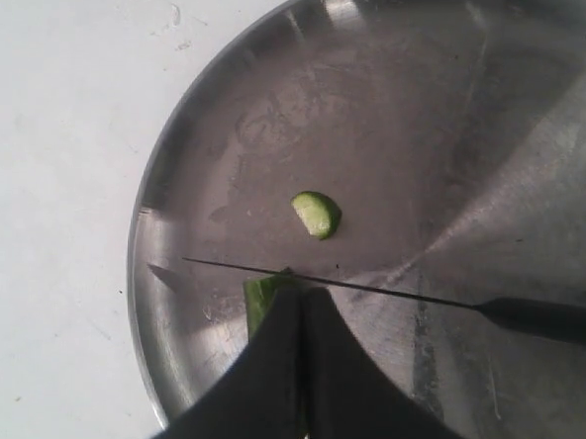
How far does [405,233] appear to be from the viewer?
21.5 cm

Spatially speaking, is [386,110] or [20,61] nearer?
[386,110]

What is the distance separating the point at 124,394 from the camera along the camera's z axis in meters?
0.233

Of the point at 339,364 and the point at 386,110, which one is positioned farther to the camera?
the point at 386,110

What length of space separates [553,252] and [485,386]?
6.1 centimetres

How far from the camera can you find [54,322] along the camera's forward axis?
0.805ft

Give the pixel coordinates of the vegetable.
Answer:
[262, 293]

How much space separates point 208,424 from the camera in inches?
2.62

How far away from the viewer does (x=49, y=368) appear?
243mm

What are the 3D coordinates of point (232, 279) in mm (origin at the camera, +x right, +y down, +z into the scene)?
(-28, 28, 228)

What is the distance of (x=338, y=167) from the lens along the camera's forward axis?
0.737ft

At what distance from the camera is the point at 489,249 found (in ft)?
0.680

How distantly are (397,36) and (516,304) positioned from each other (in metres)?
0.129

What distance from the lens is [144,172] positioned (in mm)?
231

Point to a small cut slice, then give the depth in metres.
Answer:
[317,215], 0.218 metres

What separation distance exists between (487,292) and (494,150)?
0.061 metres

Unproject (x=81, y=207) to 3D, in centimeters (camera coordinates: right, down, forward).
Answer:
(-10.8, -0.6, 25.1)

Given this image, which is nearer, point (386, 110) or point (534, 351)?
point (534, 351)

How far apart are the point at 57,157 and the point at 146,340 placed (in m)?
0.111
